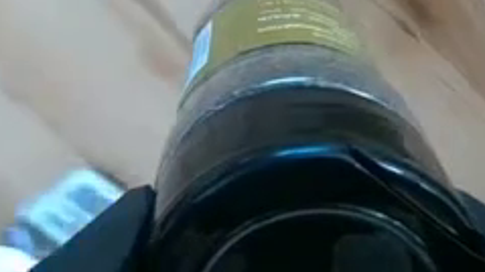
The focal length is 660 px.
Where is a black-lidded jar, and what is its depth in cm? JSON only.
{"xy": [317, 270], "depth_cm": 8.3}
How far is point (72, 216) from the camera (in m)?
0.32
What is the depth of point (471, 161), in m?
0.32
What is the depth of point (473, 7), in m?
0.30
